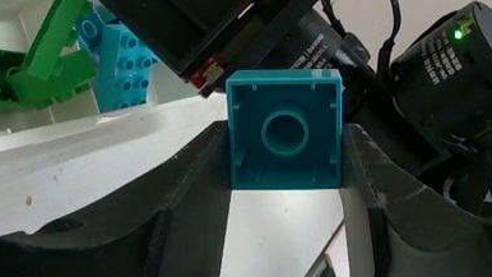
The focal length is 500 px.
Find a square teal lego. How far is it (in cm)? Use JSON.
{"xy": [286, 129], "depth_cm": 14.6}
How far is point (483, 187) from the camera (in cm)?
27.3
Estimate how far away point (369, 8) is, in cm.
83.5
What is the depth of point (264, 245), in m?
0.54
